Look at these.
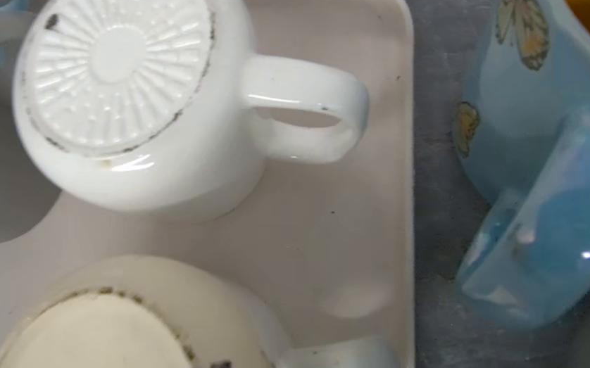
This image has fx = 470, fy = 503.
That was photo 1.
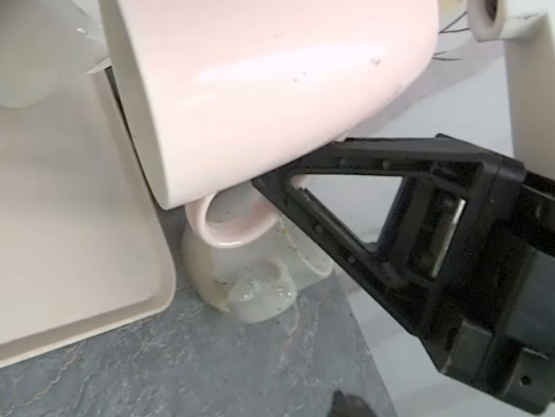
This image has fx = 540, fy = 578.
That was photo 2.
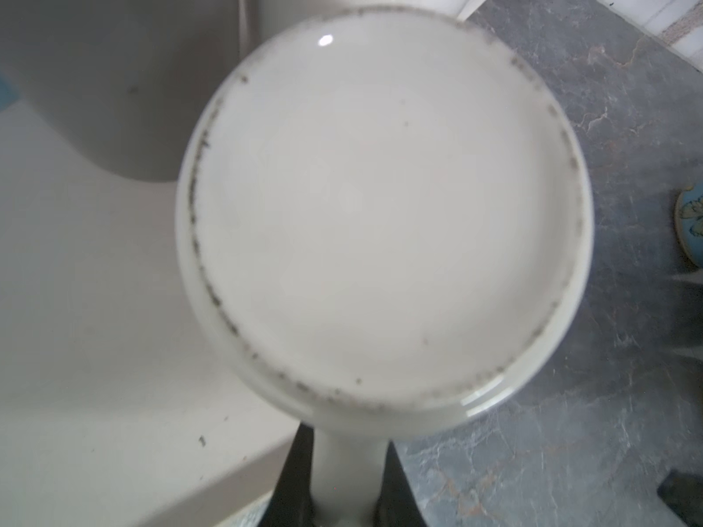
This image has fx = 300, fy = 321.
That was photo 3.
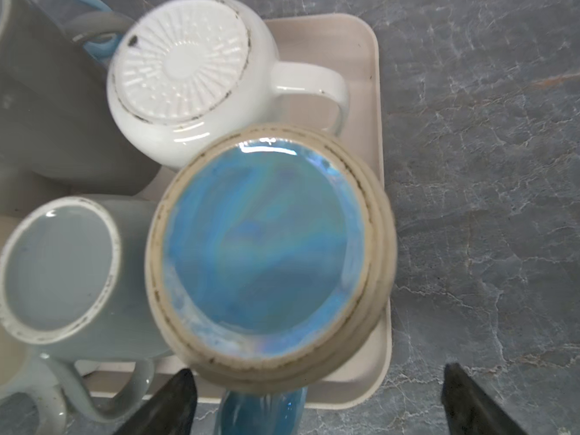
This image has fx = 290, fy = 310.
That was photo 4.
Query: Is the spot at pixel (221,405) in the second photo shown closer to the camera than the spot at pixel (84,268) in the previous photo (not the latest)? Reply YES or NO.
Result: NO
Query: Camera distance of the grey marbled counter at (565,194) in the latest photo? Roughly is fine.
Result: around 180 mm
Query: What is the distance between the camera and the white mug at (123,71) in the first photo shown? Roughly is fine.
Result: around 150 mm
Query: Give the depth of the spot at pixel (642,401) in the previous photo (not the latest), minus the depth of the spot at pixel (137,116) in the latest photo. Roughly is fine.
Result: 97 mm
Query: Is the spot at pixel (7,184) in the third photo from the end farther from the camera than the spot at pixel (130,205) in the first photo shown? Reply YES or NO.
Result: YES
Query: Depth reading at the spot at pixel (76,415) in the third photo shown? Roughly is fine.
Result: around 116 mm
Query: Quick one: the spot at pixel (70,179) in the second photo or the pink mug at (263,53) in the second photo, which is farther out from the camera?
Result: the spot at pixel (70,179) in the second photo
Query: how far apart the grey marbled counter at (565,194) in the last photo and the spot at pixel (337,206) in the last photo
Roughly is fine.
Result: around 194 mm
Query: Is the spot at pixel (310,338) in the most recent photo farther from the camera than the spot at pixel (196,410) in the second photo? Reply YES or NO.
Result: NO
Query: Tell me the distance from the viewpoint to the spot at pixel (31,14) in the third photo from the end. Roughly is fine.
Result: around 263 mm
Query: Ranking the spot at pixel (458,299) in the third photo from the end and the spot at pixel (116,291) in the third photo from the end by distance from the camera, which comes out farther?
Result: the spot at pixel (116,291) in the third photo from the end
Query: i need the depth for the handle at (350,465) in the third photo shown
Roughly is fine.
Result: around 62 mm
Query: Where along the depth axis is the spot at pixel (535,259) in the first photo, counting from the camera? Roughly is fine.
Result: around 120 mm
